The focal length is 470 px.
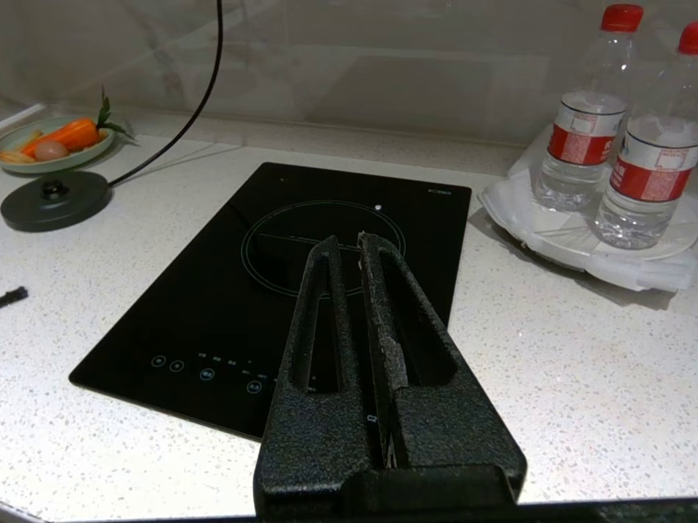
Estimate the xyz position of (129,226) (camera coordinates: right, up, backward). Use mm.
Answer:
(-282, 45, -579)

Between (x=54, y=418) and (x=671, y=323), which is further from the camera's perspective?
(x=671, y=323)

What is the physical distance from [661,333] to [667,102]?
20.3 centimetres

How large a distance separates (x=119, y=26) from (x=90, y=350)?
1.809 feet

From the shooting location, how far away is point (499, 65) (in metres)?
0.600

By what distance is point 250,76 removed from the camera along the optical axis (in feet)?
2.289

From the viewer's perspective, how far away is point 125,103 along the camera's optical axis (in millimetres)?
791

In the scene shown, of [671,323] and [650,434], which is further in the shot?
[671,323]

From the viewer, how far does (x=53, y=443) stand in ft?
1.139

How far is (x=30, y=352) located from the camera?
41.8cm

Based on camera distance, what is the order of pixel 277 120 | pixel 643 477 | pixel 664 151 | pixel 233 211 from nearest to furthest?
1. pixel 643 477
2. pixel 664 151
3. pixel 233 211
4. pixel 277 120

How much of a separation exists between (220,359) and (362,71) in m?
0.446

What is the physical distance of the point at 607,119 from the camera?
0.482 meters

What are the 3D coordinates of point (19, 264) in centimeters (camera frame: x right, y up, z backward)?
(-38.5, -0.3, -51.7)

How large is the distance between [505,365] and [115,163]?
0.641 metres

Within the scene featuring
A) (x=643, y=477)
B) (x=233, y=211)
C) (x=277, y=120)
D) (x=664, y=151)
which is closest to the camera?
(x=643, y=477)

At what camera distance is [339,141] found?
707 mm

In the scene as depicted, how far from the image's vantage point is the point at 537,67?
1.935 feet

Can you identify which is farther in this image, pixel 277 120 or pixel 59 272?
pixel 277 120

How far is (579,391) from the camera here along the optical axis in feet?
1.278

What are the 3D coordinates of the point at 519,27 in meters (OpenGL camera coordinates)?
(0.201, 0.278, -0.569)

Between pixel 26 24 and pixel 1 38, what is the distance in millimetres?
53

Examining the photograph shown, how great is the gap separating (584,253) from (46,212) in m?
0.634
